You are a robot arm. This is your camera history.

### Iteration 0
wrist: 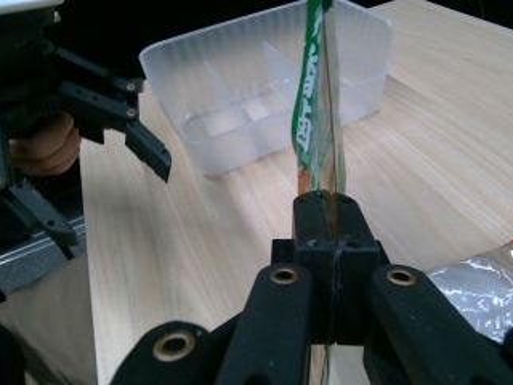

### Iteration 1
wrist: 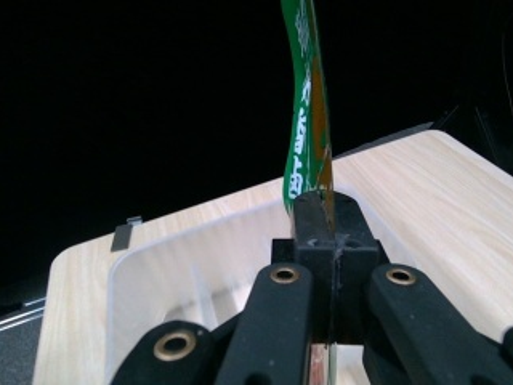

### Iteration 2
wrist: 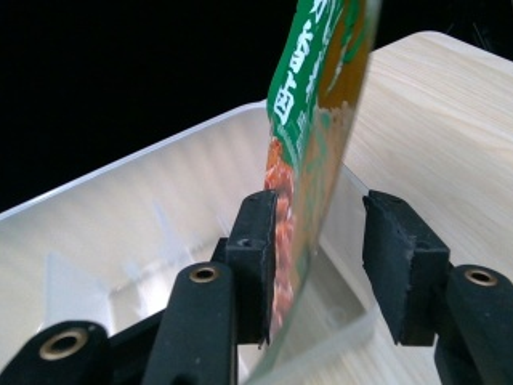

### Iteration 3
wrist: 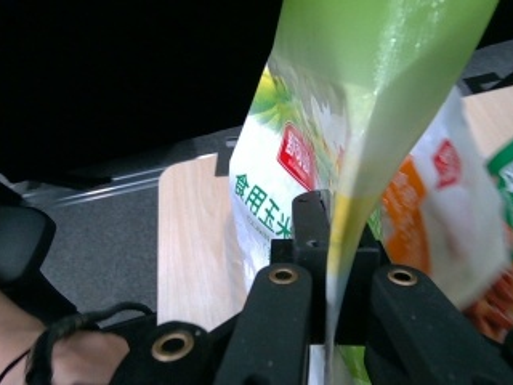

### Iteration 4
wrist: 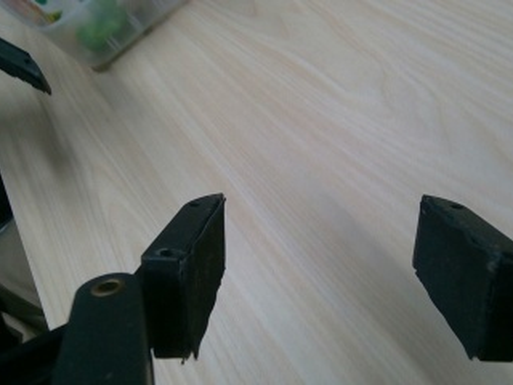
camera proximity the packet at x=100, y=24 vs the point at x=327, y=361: The point at x=327, y=361
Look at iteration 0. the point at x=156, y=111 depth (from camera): 47.6 centimetres
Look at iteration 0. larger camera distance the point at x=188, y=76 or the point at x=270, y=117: The point at x=188, y=76
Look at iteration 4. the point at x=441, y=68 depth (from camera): 19.0 centimetres
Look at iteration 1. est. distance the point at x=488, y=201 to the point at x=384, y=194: 13.0 centimetres
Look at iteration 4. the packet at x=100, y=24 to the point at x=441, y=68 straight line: 25.0 centimetres
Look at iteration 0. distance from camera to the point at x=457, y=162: 30.8 centimetres
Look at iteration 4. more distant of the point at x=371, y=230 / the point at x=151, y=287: The point at x=371, y=230
